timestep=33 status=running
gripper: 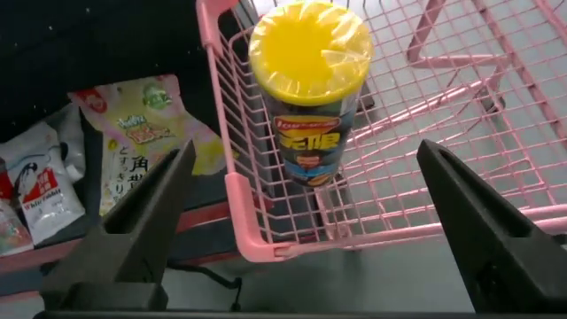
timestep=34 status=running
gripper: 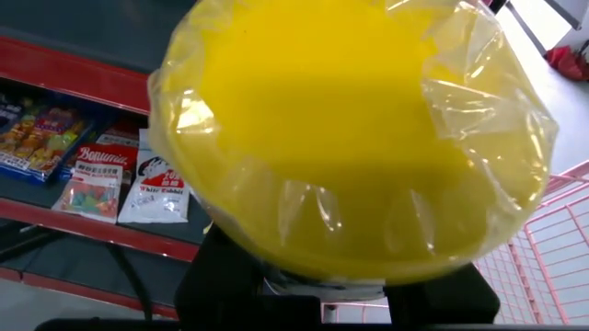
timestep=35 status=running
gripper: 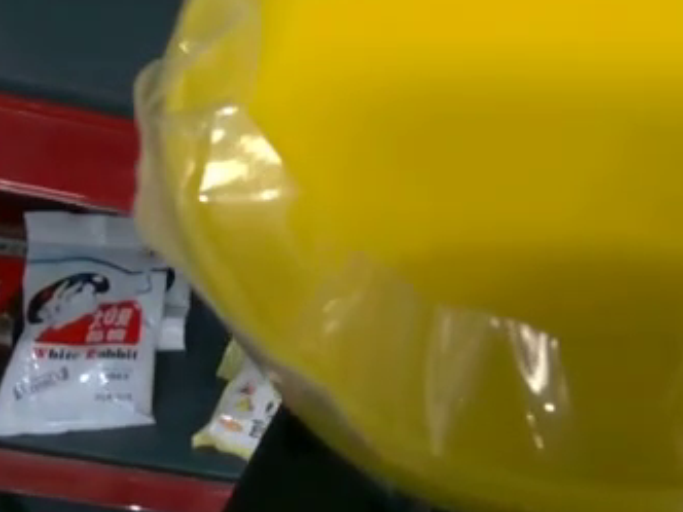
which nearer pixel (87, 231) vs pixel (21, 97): Pixel (21, 97)
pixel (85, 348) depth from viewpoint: 65.9 centimeters
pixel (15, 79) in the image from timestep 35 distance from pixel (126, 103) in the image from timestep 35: 4.6 centimeters
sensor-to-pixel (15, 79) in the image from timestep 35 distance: 30.7 centimeters
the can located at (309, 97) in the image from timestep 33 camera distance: 15.7 centimeters
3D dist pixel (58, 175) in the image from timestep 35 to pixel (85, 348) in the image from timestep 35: 38.7 centimeters
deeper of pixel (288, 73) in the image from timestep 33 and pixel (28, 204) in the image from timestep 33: Pixel (28, 204) in the image from timestep 33
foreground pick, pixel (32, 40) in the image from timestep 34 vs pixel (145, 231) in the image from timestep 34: Pixel (32, 40) in the image from timestep 34
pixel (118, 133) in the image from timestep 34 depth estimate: 72.3 centimeters
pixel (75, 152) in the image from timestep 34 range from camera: 68.5 centimeters
